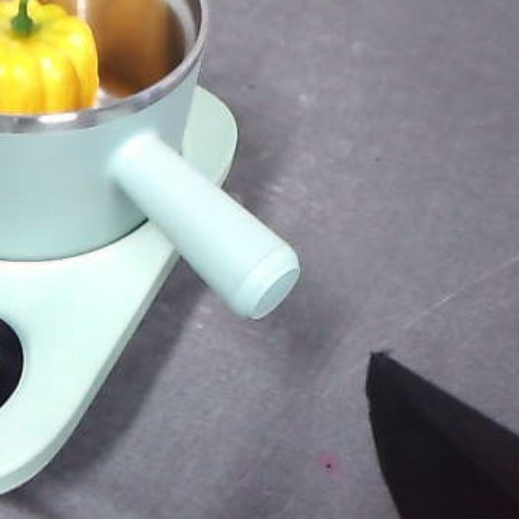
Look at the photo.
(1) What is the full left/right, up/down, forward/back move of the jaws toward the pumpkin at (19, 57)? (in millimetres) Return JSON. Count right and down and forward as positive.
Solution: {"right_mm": -67, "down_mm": -24, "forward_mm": 223}
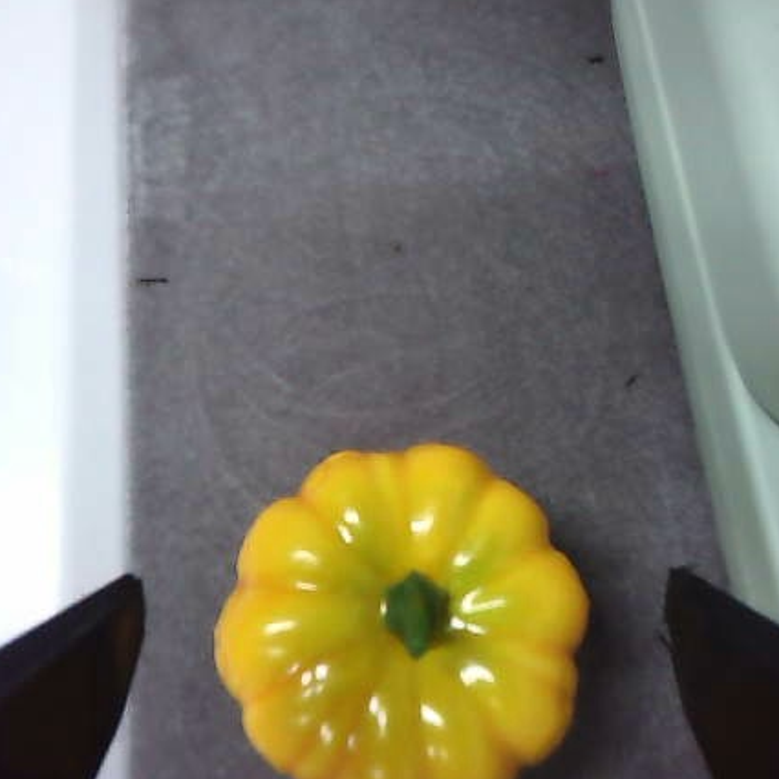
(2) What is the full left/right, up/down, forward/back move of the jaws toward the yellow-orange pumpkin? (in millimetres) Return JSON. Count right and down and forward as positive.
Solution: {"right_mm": -1, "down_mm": 29, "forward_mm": 30}
